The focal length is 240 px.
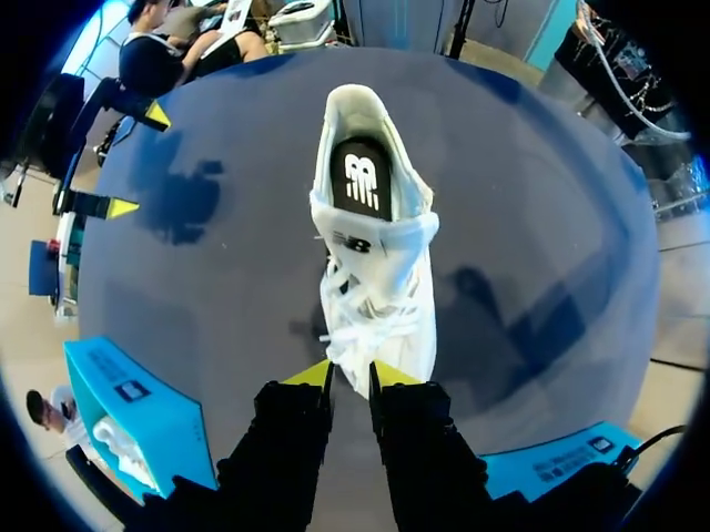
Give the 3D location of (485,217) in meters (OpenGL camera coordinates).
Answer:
(0.157, 0.063, -0.243)

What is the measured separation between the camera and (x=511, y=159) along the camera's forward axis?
0.800ft

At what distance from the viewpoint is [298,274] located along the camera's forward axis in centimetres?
25.9

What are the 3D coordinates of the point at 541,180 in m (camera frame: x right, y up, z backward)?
(0.271, 0.131, -0.237)

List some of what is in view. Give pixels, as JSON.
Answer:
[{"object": "insole", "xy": [361, 178]}]

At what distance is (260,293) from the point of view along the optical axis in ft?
0.86

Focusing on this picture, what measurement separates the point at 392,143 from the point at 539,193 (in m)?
0.24

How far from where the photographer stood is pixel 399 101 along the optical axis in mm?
265

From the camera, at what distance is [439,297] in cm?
24.2

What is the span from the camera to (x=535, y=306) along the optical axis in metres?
0.23

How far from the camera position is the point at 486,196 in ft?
0.80

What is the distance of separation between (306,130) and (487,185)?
248 millimetres

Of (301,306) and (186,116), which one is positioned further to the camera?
(186,116)

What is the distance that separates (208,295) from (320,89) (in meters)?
0.34

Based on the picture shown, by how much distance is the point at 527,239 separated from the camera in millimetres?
235

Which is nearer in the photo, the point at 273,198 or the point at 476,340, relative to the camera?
the point at 476,340

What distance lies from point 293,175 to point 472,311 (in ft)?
0.88

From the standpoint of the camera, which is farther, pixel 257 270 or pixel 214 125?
pixel 214 125
